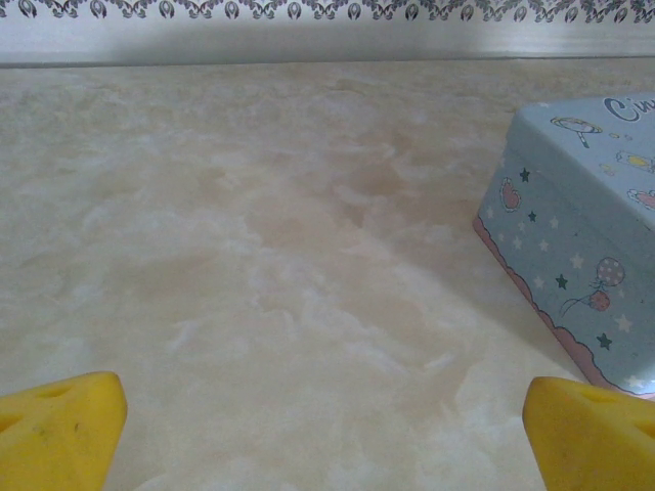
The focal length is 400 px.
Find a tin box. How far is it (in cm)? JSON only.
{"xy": [573, 256], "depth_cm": 17.7}
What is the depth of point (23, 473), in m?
0.065
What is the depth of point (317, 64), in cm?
40.4
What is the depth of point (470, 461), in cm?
15.4
